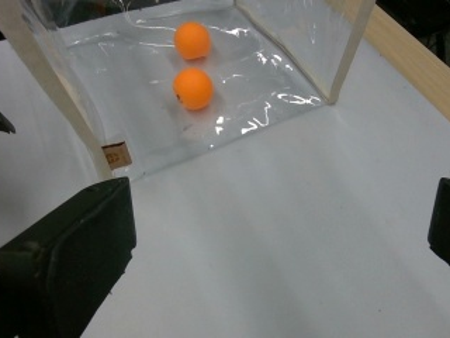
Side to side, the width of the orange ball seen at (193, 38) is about 4 cm.
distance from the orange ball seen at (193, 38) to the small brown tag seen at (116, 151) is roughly 17 cm
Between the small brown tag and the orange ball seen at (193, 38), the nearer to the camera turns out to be the small brown tag.
